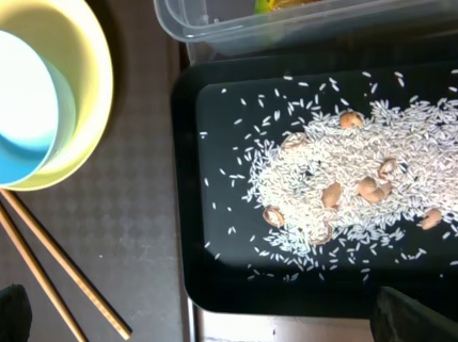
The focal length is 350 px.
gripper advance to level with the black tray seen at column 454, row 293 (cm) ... 14
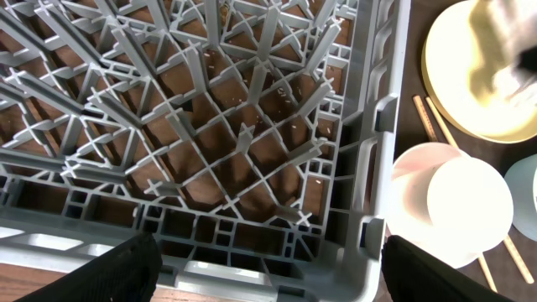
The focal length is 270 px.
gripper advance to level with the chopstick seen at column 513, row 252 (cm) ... 16
